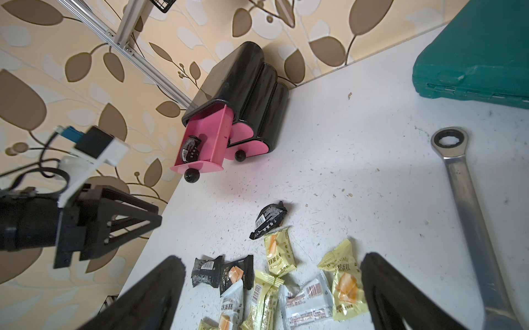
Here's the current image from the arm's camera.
- How far in the gripper's pointing direction does the white packet at pixel (232, 304) lie beyond the fingertips? Measure in cm. No need to be exact.
- about 11 centimeters
- Up or down relative to the camera picture to get the arm pointing at the white packet at pixel (232, 304)?
- down
- gripper pushed 4 centimeters where it points... still short of the yellow packet at pixel (265, 313)? (yes/no)
- yes
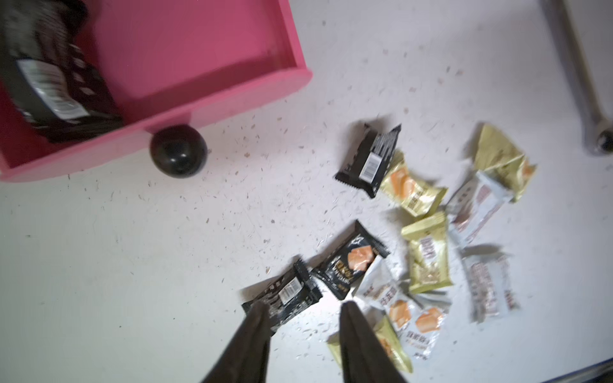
- How far in the gripper's pointing direction does the black packet at pixel (341, 269) lie beyond the fingertips? Measure in cm. No need to be exact.
- about 12 centimeters
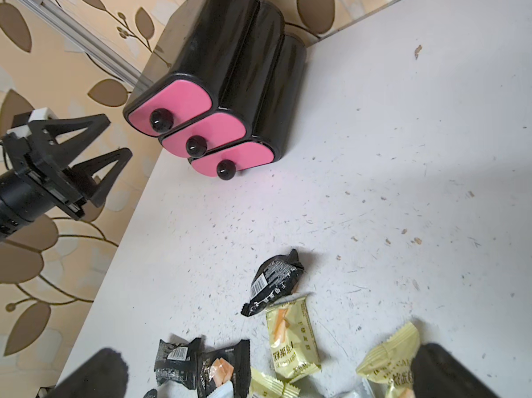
- How far in the gripper's pointing direction does the yellow packet at pixel (296, 360) lie beyond the fingertips? Measure in cm. No need to be exact.
- about 12 centimeters
